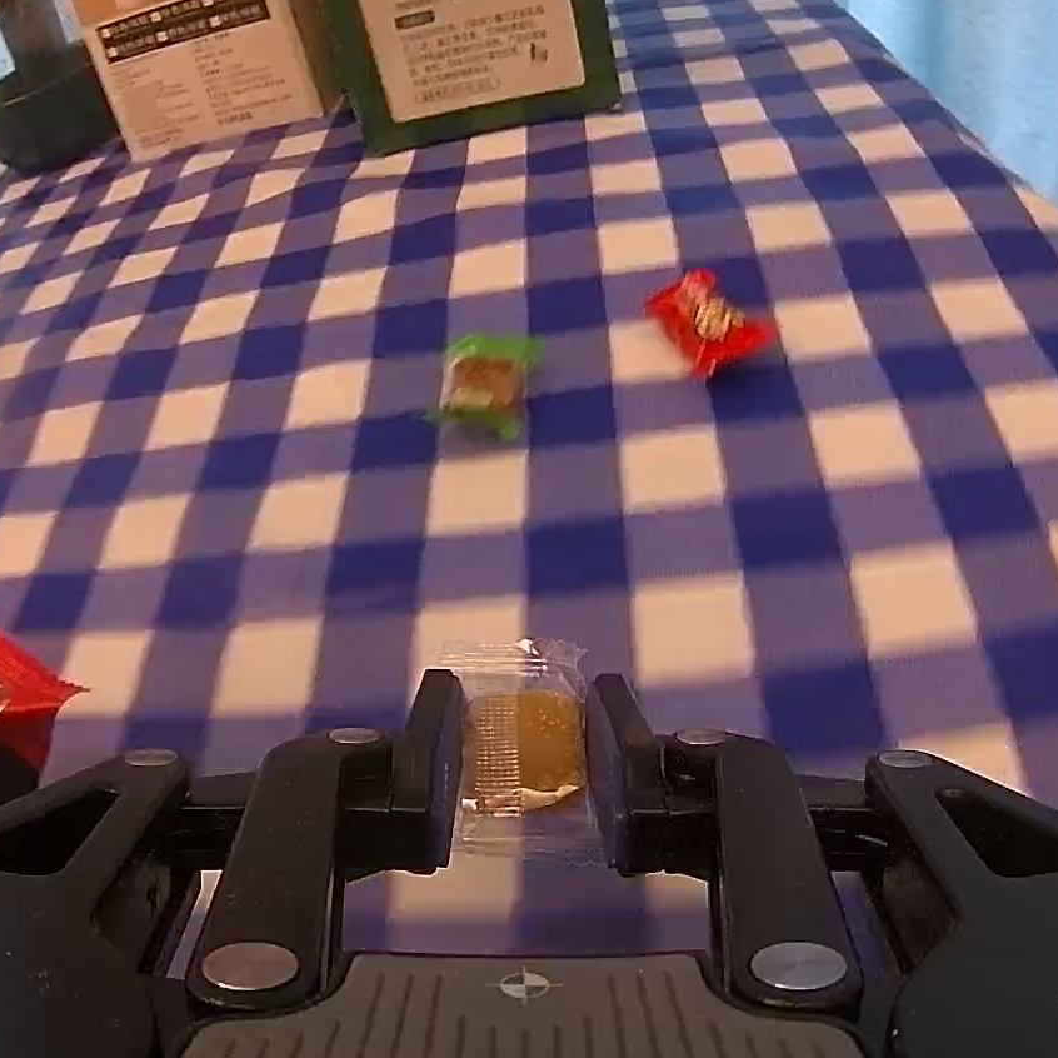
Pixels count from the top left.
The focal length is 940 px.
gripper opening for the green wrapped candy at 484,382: 1.1 inches
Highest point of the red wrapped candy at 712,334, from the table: 0.6 inches
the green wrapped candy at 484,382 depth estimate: 11.4 inches
